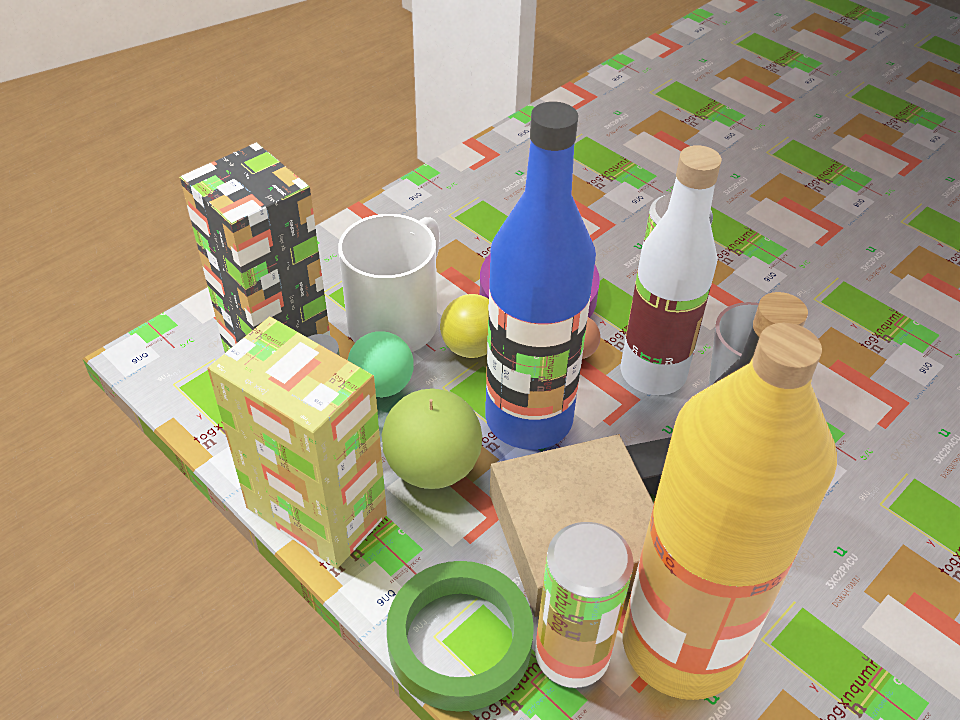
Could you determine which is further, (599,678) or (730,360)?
(730,360)

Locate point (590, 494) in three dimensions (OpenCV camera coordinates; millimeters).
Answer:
(83, 101, 746)

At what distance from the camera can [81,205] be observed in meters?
2.45

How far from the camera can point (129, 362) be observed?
885 millimetres

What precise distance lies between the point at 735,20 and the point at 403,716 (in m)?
1.16

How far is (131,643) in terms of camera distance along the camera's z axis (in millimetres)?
1676

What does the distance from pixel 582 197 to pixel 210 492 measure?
49.9 centimetres

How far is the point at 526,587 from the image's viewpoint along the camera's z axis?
72.9cm

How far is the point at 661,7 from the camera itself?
10.388ft

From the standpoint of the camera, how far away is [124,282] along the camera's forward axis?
227.0 centimetres

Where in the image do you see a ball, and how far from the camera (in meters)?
(384,361), 0.823 meters

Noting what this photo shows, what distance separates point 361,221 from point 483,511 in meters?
0.28

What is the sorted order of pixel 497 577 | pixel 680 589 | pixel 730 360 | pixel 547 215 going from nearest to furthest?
pixel 680 589
pixel 547 215
pixel 497 577
pixel 730 360

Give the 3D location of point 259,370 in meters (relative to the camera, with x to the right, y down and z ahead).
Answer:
(-0.147, 0.007, 0.659)

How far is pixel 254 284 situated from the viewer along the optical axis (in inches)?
30.10

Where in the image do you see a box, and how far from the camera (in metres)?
[303,438], 0.639 metres

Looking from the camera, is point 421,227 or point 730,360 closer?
point 730,360

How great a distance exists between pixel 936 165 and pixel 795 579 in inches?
23.12

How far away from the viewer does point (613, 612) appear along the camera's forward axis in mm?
615
